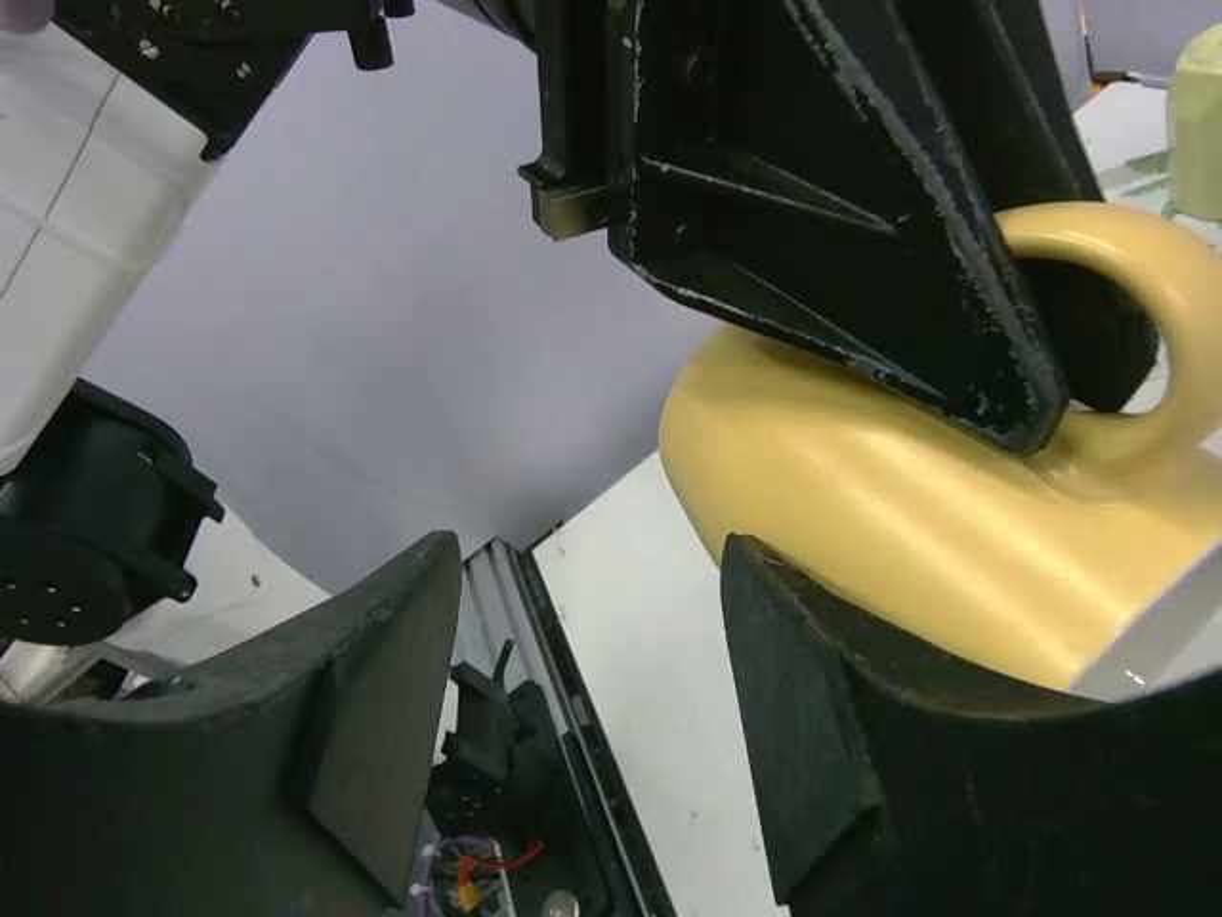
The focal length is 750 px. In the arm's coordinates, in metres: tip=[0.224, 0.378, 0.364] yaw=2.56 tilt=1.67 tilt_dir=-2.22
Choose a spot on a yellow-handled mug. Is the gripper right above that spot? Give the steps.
Yellow-handled mug: pixel (1016, 562)
Going straight down, the gripper lands: below the picture
Gap right in the picture ≈ 0.068 m
Gap up in the picture ≈ -0.029 m (as if seen from straight overhead; perspective puts the point's pixel above the landing spot)
Picture right, in the arm's axes = (cos(yaw), sin(yaw)) = (cos(2.56), sin(2.56)) = (-0.836, 0.549)
Picture up, in the arm's axes = (-sin(yaw), cos(yaw)) = (-0.549, -0.836)
Move = gap right · picture right + gap up · picture up = 0.068 · (-0.836, 0.549) + (-0.029) · (-0.549, -0.836) = (-0.041, 0.062) m
New position = tip + move = (0.224, 0.378) + (-0.041, 0.062) = (0.183, 0.440) m
Distance to move = √((-0.041)² + 0.062²) = 0.074 m
Lined up (within 0.02 m)? 0.074 ≥ 0.02, so no
